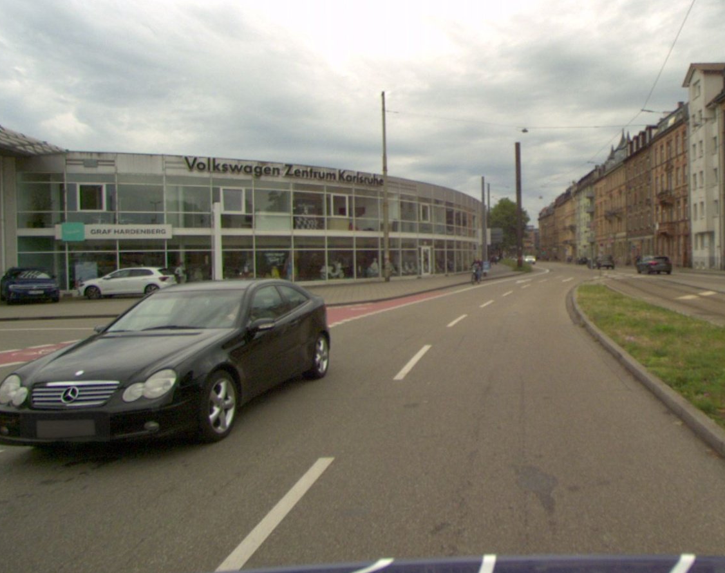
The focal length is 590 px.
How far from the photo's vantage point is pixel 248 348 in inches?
250

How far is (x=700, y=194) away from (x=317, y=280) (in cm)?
3459

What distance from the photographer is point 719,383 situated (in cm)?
629

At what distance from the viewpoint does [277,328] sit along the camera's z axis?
815 cm

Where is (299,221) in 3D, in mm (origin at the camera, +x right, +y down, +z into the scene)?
(-3316, -3959, 36833)

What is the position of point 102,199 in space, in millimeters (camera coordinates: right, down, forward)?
(-12392, -4459, 32862)

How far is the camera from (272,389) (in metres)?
7.29

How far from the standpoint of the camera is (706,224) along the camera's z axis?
46205 millimetres

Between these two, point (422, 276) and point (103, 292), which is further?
point (422, 276)

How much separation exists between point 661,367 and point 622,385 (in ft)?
2.94

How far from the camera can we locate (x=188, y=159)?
110 feet

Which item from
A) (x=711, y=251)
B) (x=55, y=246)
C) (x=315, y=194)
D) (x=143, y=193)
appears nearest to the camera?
(x=55, y=246)

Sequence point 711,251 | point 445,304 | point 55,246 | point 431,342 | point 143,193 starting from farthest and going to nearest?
point 711,251
point 143,193
point 55,246
point 445,304
point 431,342

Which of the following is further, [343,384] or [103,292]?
[103,292]

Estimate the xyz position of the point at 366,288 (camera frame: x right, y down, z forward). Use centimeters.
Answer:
(59, 5, 3394)

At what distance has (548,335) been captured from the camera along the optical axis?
1169cm

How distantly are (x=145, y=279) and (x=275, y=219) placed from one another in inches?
318

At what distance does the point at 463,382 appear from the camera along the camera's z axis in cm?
787

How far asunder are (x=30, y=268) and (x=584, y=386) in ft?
93.7

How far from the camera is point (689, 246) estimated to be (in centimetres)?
5142

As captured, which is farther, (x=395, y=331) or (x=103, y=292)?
(x=103, y=292)

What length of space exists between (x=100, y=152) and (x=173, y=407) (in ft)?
101

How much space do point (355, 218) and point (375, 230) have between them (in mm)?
1960
